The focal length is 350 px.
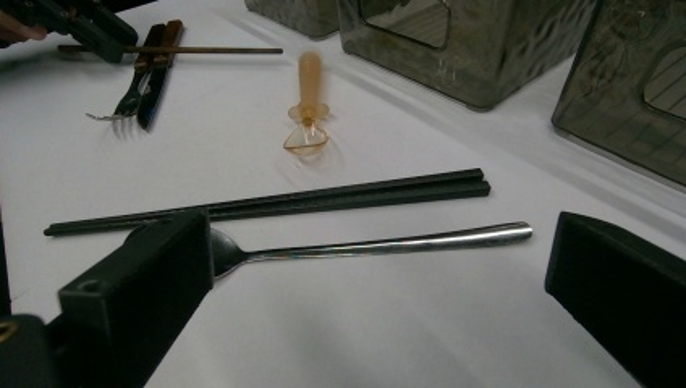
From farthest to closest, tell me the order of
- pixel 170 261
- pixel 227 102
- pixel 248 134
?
pixel 227 102 > pixel 248 134 > pixel 170 261

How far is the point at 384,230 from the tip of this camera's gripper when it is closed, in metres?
0.06

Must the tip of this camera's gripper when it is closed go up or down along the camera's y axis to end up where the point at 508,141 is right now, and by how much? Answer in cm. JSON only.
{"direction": "up", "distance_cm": 3.7}

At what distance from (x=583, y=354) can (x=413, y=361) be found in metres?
0.06

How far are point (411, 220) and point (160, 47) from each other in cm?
30.4

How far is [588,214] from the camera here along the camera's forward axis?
0.16 metres

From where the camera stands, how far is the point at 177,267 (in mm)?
72

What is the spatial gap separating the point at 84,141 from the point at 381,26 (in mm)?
237

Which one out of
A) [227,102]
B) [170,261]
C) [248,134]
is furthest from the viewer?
[227,102]

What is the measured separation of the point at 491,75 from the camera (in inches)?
8.16

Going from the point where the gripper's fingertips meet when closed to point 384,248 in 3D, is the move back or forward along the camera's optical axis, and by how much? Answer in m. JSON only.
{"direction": "forward", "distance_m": 0.052}

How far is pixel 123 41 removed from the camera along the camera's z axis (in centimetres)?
33.9

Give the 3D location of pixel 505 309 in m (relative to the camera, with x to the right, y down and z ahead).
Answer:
(0.064, 0.046, 0.138)

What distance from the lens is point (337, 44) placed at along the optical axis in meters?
0.32

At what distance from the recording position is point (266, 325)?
14.7 cm

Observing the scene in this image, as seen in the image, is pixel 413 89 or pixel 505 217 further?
pixel 413 89

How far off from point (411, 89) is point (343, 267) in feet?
0.49

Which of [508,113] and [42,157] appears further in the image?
[42,157]

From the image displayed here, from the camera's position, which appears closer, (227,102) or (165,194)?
(165,194)

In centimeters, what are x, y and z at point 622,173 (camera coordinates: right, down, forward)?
(14.2, -1.0, 17.7)

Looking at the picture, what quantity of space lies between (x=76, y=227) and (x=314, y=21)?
24.7 cm

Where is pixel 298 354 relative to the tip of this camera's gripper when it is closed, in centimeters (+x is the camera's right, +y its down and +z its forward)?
(-2.6, 5.6, 2.4)

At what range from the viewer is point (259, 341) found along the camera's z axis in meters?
0.14

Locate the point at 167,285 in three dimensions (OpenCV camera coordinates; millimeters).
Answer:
(-34, 18, 68)

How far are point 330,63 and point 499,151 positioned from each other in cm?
16.3

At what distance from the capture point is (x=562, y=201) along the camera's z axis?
0.17 metres

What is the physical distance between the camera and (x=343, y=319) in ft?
0.47
